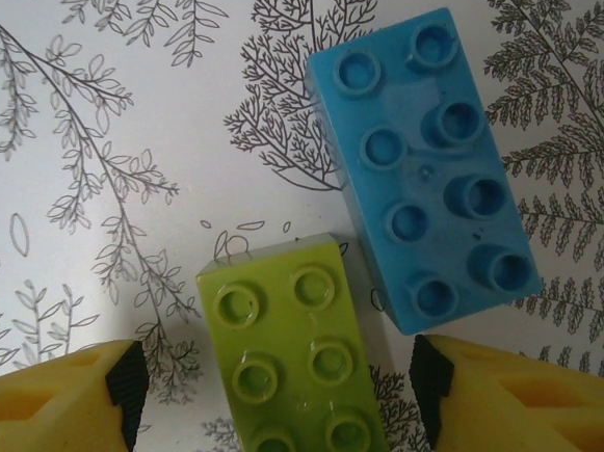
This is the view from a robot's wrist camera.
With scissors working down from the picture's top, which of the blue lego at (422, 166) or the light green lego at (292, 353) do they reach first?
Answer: the blue lego
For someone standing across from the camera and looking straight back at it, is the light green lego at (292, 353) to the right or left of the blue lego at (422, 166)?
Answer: right
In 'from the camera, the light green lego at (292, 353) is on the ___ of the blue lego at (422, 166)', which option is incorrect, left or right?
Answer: right
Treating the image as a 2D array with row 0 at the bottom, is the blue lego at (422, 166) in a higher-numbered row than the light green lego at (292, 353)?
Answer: yes
